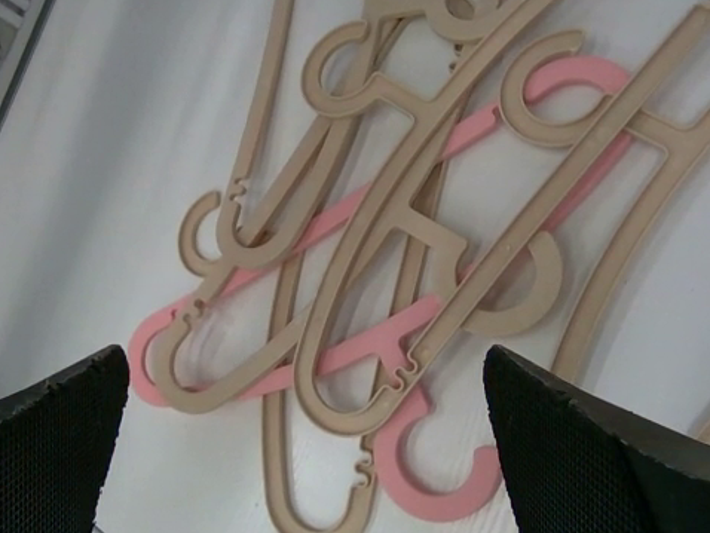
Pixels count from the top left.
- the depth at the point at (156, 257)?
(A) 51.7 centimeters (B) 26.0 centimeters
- A
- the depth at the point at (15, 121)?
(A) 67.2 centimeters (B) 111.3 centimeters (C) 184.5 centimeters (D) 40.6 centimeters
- A
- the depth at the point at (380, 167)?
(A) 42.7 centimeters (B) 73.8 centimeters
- A
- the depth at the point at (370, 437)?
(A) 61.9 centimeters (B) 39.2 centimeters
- B
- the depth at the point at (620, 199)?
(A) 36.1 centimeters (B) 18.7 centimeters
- A
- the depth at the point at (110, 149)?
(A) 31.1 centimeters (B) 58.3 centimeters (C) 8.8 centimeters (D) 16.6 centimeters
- B
